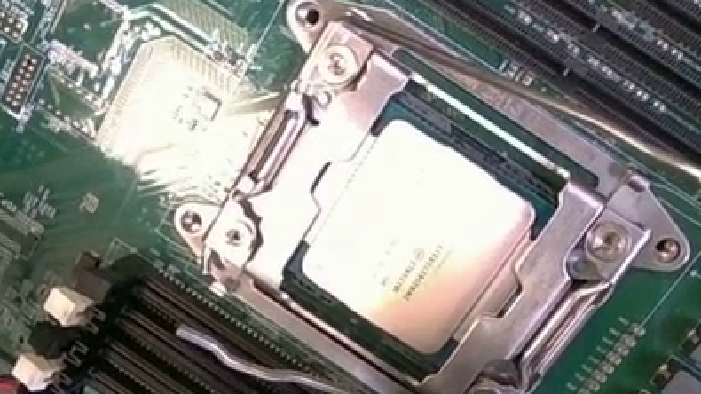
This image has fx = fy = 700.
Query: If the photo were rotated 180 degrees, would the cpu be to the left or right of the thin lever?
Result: right
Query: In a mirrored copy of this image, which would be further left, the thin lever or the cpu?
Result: the thin lever
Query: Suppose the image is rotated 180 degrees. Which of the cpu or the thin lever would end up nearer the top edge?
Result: the cpu
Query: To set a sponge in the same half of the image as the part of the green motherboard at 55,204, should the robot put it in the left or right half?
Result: left
